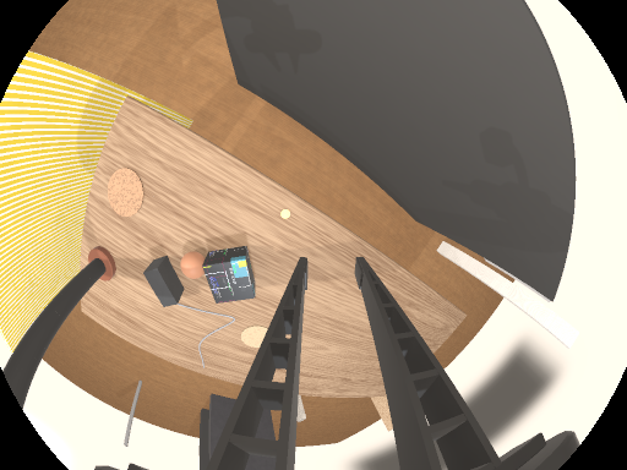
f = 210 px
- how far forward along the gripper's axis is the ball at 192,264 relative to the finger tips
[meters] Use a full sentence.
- The forward distance from the fingertips along the gripper's pointing direction to the ball at 192,264 is 0.192 meters.
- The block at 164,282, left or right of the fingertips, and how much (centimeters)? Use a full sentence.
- Centering the tool tip on the block at 164,282 calls for a sideways translation of 31.4 centimeters left.
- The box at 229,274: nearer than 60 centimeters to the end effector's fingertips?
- Yes
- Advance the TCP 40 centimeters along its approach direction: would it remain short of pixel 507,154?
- No
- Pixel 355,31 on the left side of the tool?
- No
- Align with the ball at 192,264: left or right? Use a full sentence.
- With respect to the fingers, the ball at 192,264 is located on the left.
